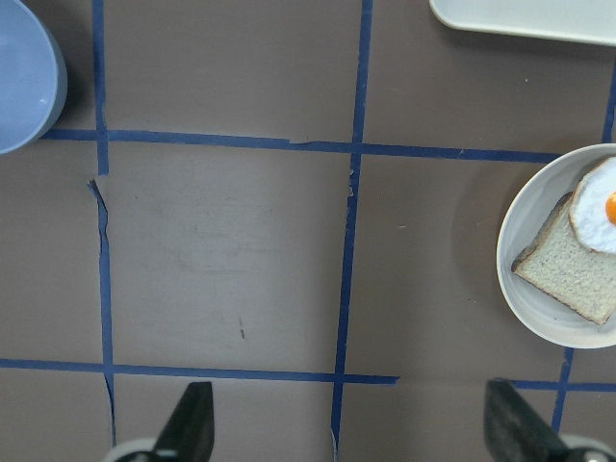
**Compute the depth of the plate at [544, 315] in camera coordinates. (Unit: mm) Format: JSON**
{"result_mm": 453}

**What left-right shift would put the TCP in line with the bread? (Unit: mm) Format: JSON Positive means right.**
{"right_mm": 244}

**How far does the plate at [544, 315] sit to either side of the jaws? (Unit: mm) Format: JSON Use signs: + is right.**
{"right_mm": 223}

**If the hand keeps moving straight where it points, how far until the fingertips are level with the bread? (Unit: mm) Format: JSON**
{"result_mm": 277}

